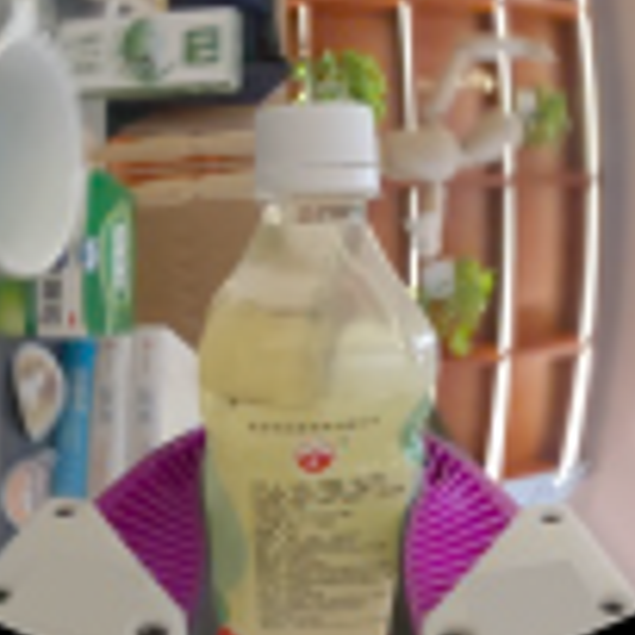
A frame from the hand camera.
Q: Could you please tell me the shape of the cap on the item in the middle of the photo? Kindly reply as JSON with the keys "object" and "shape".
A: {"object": "cap", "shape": "cylindrical"}
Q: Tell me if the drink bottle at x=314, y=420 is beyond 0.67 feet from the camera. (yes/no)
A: no
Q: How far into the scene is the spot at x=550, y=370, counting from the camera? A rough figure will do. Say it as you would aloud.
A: nine feet
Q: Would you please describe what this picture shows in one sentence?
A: A gripper holds a clear plastic bottle of pale yellow liquid with a white cap, with boxes, other items and a brown rack-like structure with green leafy decorations in the background.
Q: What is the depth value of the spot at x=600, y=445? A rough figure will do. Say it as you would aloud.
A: nine feet
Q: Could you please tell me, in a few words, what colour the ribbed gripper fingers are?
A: Purple.
